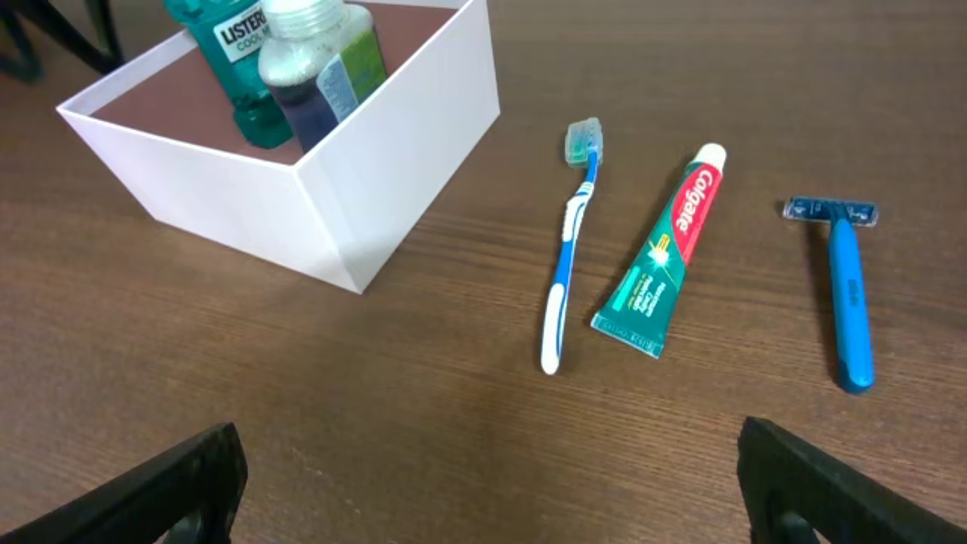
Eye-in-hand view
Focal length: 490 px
The horizontal direction the toothbrush near column 585, row 138 must move in the image to reach the teal bottle near column 227, row 23 is left.
Along the image's vertical axis, the toothbrush near column 585, row 138 is displaced from the teal bottle near column 227, row 23 in this direction: down.
